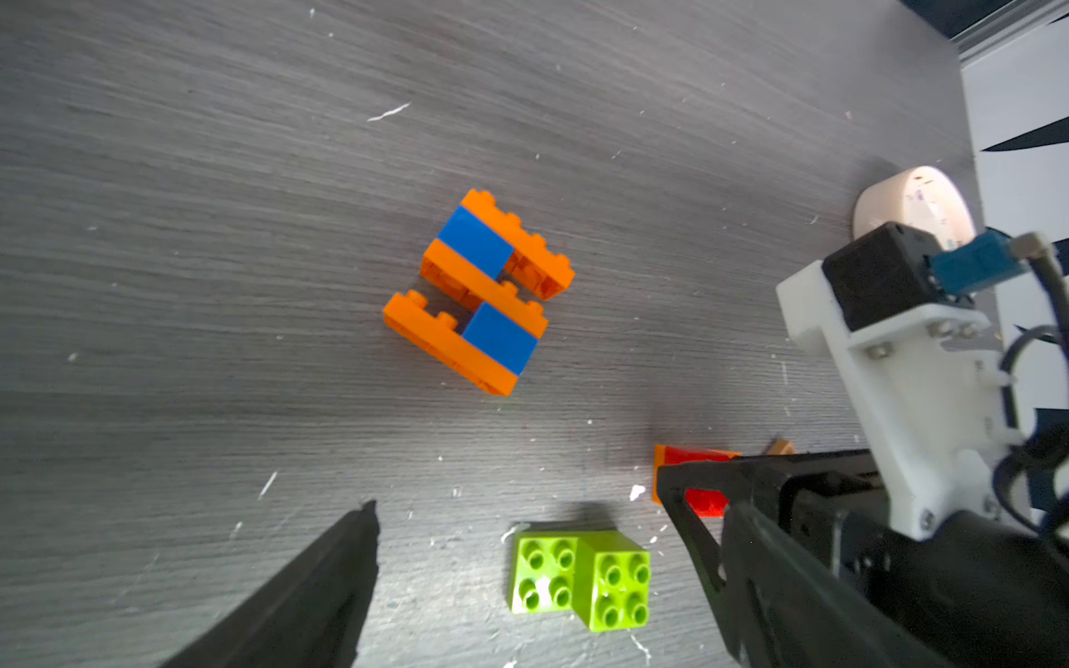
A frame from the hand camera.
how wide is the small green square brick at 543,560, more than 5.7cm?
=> nope
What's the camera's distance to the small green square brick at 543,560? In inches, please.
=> about 7.2in
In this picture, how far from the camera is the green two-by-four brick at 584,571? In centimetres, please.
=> about 18.3cm
